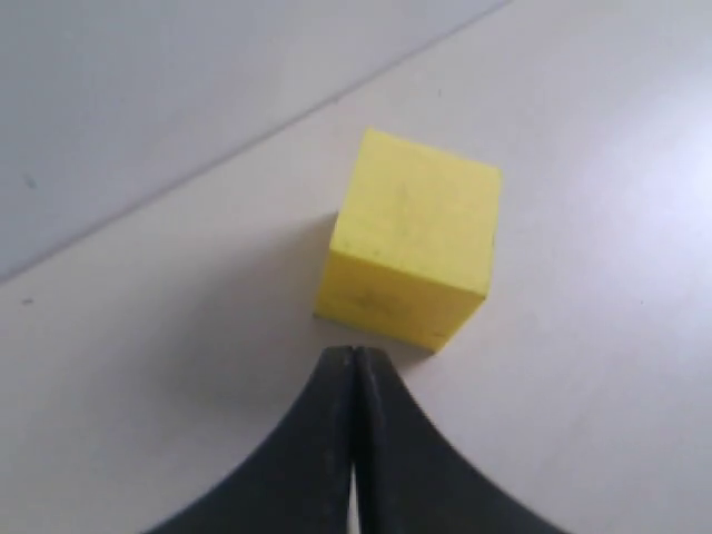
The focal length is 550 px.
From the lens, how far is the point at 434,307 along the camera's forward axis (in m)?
0.205

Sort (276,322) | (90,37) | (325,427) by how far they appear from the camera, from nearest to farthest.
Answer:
(325,427)
(90,37)
(276,322)

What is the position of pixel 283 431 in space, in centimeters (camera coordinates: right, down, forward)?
(-1.1, 2.8, 8.2)

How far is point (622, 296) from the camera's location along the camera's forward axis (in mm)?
280

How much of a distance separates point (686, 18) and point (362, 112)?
28.5cm

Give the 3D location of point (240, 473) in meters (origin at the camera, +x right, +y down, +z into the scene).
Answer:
(-0.014, 0.030, 0.071)

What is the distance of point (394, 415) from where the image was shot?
0.286 feet

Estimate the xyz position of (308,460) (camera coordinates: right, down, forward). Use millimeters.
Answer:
(-6, 29, 74)

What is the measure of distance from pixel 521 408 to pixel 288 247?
4.98 inches

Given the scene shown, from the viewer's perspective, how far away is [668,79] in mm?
375

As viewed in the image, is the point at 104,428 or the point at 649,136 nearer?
the point at 104,428

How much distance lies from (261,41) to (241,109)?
35mm

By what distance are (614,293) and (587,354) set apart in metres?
0.040

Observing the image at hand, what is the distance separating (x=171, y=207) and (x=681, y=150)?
302 millimetres

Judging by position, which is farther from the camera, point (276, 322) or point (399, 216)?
point (276, 322)

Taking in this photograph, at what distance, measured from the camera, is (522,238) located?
28.6 centimetres

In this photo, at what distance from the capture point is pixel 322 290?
21.8cm

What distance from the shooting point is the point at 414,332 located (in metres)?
0.231

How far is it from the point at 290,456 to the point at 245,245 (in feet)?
0.613

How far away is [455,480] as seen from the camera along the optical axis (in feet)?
0.230

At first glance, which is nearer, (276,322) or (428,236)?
(428,236)

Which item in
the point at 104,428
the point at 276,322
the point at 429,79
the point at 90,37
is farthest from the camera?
the point at 429,79

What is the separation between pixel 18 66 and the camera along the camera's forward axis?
0.170 meters
